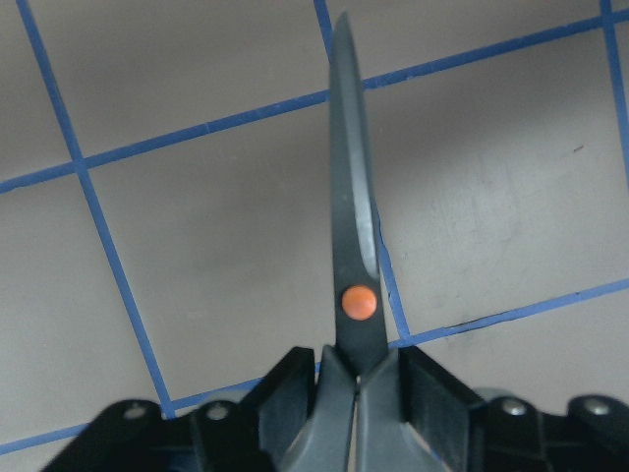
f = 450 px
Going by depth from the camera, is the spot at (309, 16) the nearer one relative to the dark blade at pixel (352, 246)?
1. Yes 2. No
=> 2. No
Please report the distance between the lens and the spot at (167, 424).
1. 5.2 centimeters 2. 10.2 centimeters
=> 2. 10.2 centimeters
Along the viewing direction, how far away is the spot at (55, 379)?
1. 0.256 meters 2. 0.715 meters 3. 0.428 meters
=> 3. 0.428 meters
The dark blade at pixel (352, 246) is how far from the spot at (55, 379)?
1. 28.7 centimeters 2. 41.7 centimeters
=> 2. 41.7 centimeters
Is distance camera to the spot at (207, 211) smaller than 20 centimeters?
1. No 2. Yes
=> 1. No
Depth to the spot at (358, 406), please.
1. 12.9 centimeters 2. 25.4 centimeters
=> 1. 12.9 centimeters
